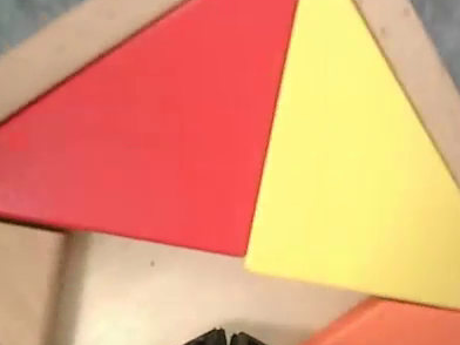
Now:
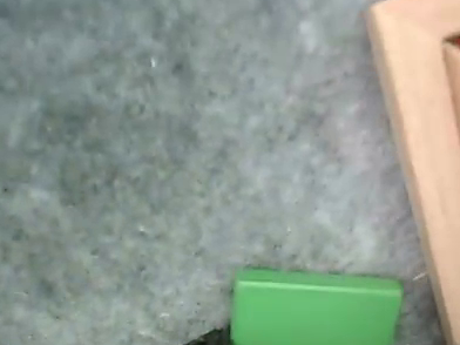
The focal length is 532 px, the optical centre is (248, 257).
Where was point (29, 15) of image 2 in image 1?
out of view
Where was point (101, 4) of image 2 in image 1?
out of view
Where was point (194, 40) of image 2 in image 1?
out of view
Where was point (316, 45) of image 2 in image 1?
out of view
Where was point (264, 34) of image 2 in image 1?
out of view
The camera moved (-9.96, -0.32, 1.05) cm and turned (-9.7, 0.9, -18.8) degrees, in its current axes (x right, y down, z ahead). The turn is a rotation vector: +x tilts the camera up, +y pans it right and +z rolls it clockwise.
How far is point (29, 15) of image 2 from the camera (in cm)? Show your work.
Same point in image 1: out of view, so can't triangulate
Depth by eye ≈ 10.2 cm
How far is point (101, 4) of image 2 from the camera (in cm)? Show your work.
Same point in image 1: out of view, so can't triangulate
Depth by eye ≈ 10.1 cm
